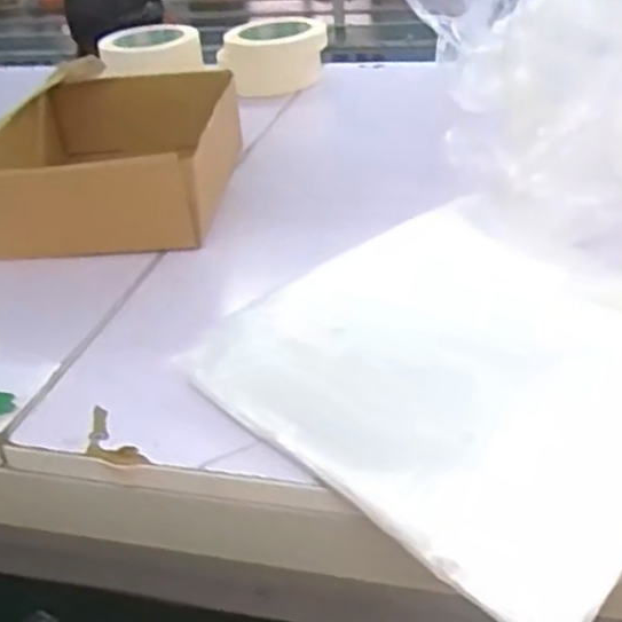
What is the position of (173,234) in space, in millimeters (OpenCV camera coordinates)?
(-98, -55, 599)

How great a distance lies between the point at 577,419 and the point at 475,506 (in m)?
0.061

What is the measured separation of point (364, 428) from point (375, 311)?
0.242 feet

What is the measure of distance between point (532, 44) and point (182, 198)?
0.841 ft

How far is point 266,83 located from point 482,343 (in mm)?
549

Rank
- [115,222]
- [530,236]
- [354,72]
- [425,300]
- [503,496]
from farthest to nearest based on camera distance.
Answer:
[354,72] → [115,222] → [530,236] → [425,300] → [503,496]

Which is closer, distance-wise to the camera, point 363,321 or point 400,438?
point 400,438

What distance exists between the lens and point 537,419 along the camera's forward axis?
0.374m

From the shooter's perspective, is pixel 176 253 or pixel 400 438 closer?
pixel 400 438

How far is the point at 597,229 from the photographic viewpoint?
554 millimetres

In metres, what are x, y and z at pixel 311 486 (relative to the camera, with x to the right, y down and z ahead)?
(0.000, 0.079, 0.386)

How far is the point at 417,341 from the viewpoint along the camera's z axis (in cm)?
41.7

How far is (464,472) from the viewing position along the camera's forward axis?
0.364 metres

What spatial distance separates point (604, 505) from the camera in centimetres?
33.0

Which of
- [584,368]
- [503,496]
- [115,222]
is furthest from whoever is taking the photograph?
[115,222]

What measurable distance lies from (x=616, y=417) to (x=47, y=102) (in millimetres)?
538

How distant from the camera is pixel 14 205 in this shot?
1.914 feet

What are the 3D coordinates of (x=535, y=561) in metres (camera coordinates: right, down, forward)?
(0.085, 0.095, 0.325)

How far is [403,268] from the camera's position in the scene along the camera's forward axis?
18.50 inches

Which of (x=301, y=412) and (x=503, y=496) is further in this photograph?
(x=301, y=412)

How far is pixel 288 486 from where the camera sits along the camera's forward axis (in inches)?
15.33

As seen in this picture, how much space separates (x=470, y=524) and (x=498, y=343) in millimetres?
103

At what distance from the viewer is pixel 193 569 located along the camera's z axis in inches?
33.54
